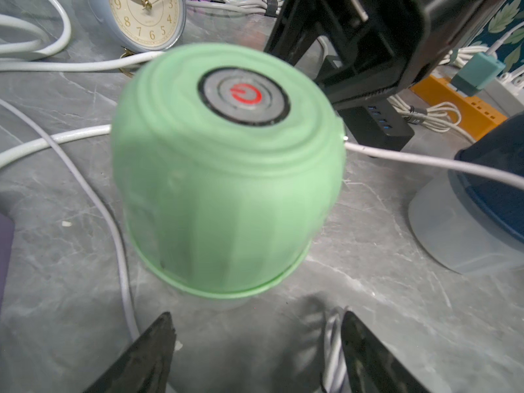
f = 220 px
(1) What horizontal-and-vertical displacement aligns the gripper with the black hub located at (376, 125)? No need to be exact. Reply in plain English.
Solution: Getting the TCP in line with the black hub located at (376, 125) takes 13cm to the right and 5cm up.
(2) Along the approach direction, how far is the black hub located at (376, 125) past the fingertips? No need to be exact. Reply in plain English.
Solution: Depth-wise, along the approach, the black hub located at (376, 125) lies in front of the fingers by 19cm.
